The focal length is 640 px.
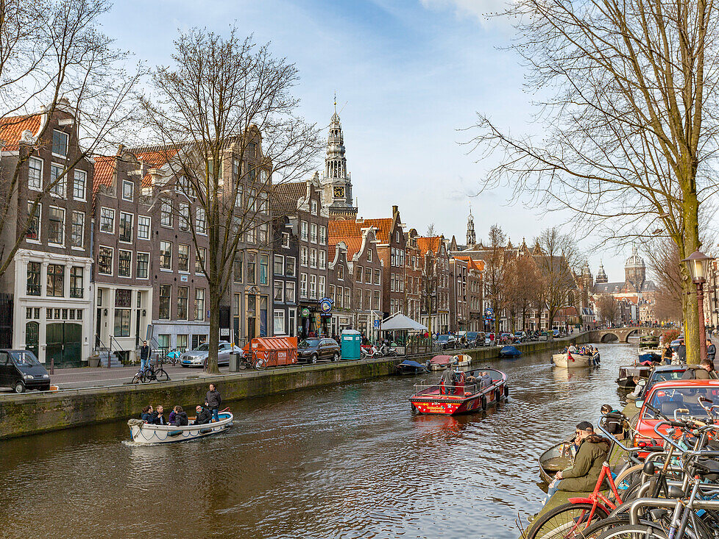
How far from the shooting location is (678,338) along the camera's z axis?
52.9 meters

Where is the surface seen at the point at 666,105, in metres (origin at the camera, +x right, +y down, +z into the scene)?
(7.94, -4.25, 16.57)

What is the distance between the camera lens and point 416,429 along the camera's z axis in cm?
2413

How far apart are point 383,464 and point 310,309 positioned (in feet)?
145

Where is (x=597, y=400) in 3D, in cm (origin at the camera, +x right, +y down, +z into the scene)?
(1175, 648, 3167)

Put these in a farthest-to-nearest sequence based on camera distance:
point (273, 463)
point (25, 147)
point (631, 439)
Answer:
1. point (25, 147)
2. point (273, 463)
3. point (631, 439)

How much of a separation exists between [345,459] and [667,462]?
14429 millimetres

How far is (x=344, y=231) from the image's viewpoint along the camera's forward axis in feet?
251

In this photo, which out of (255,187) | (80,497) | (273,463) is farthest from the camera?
(255,187)

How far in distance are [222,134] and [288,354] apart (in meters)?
14.7

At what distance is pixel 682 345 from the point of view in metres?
38.2

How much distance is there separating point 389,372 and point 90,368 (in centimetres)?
2171

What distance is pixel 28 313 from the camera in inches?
1486

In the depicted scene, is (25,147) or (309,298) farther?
(309,298)

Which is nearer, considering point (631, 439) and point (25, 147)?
point (631, 439)

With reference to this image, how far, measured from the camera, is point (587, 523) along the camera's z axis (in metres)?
6.19

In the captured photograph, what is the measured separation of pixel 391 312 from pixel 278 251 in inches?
937

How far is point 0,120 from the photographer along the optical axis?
2350cm

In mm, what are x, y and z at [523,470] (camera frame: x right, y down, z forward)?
(4342, 5317, 16962)

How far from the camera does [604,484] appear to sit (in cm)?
753

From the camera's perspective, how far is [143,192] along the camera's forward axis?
1926 inches

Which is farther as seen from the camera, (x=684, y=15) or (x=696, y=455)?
(x=684, y=15)

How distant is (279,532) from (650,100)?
13.9 meters
